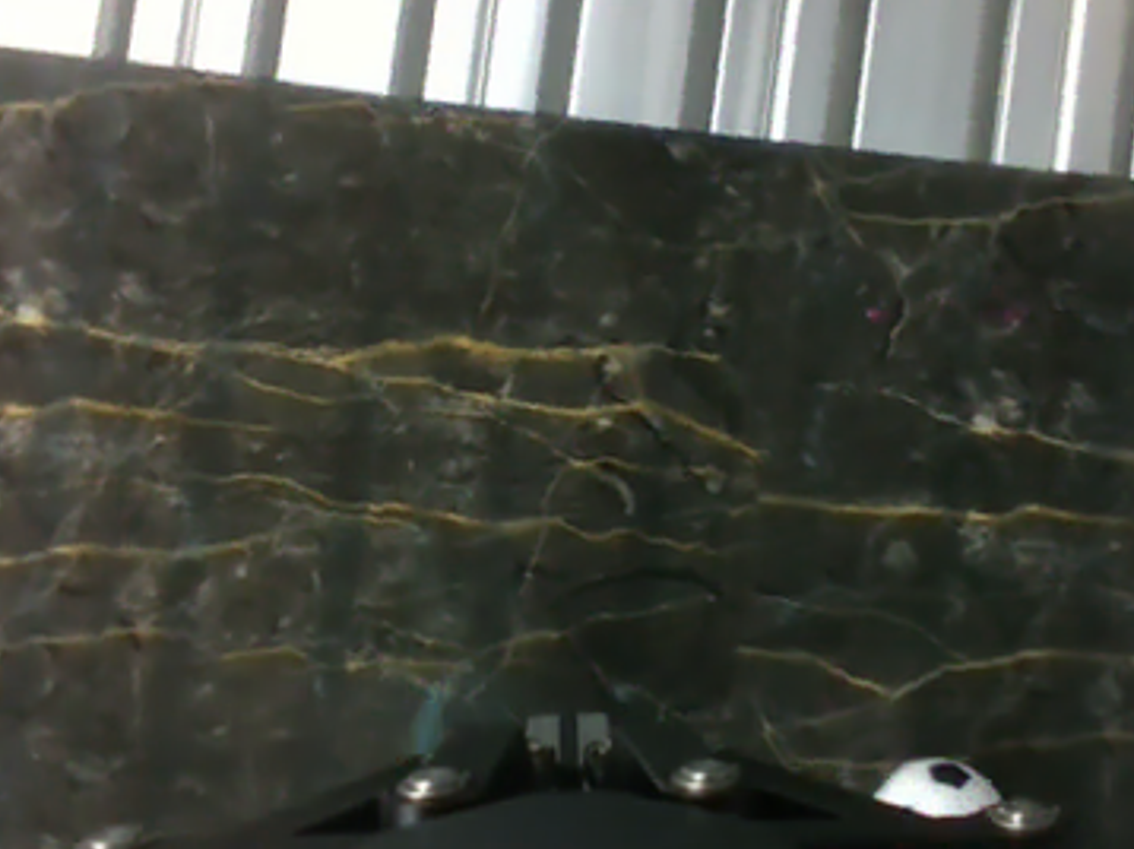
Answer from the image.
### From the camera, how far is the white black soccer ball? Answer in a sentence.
That's 351 mm.

